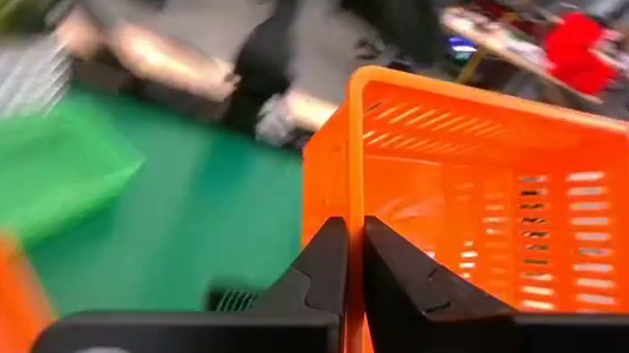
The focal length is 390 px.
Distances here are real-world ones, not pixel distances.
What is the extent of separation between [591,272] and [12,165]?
49.3 cm

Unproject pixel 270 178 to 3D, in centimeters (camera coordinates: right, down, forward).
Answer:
(-6.4, 0.3, 56.3)

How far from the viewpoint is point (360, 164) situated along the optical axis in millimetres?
103

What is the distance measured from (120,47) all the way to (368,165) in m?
0.569

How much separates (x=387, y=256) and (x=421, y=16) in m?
0.188

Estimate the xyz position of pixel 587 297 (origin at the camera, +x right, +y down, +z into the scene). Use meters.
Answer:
(0.115, 0.051, 0.165)

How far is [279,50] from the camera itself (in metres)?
0.511

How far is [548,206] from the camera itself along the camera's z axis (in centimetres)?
18.3

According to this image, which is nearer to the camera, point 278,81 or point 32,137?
point 32,137

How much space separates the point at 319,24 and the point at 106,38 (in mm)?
3307

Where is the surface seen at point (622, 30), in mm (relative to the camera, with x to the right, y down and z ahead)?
(2211, -1051, 2753)

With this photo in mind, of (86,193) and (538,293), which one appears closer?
(538,293)

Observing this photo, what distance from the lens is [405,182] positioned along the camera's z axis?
0.181 meters

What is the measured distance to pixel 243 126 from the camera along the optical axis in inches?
23.37

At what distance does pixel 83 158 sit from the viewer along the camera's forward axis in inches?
16.65

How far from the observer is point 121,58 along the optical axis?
556mm

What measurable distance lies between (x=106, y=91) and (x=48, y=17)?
0.484 feet

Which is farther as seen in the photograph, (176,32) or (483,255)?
(176,32)

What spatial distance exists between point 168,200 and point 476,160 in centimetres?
37.2

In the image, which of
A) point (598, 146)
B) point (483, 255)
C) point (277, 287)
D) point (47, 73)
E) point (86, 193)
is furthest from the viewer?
point (47, 73)

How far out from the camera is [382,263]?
7.8 cm

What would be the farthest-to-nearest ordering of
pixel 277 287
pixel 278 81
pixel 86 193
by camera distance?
pixel 278 81, pixel 86 193, pixel 277 287

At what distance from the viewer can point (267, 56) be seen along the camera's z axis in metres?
0.509
